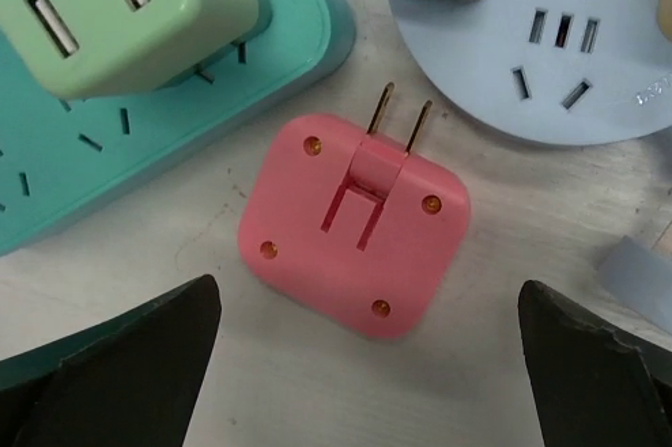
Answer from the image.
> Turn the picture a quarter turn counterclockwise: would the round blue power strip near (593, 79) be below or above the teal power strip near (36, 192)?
above
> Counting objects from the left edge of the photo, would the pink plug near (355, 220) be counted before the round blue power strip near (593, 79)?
yes
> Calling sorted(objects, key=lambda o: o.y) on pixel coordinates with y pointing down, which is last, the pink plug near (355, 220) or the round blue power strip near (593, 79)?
the pink plug
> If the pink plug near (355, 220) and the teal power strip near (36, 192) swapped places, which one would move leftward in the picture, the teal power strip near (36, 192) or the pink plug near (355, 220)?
the pink plug
